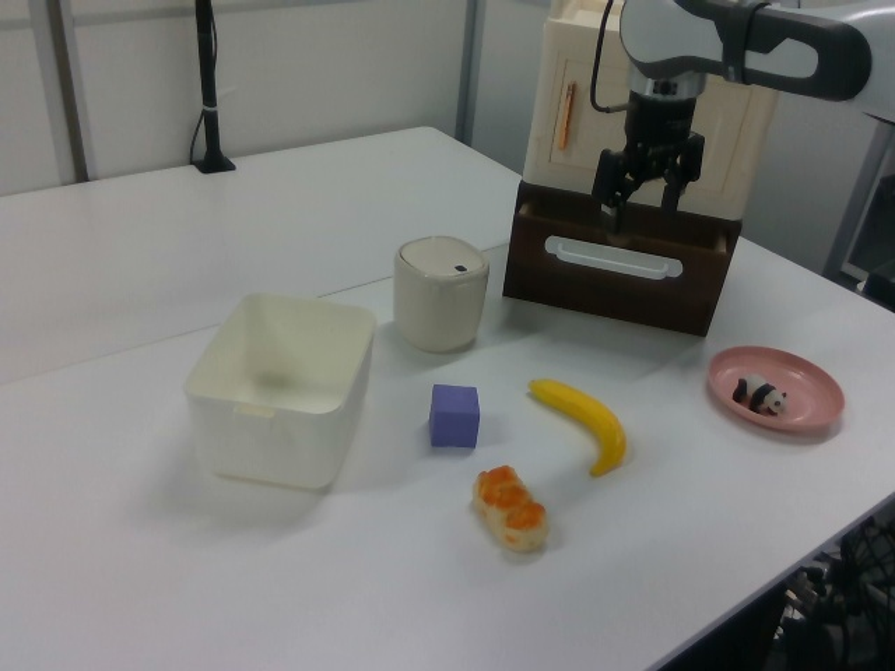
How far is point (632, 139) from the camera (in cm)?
98.1
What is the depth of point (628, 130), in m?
0.98
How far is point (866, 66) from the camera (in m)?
0.66
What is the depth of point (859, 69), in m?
0.66
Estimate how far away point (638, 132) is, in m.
0.97
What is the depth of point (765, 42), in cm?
70.2
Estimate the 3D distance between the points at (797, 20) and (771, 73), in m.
0.04
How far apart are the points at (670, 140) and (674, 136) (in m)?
0.006
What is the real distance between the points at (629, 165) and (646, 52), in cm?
21.2
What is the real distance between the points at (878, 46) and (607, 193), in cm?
37.4
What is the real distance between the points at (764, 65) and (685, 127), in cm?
25.8
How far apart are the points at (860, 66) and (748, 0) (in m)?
0.17
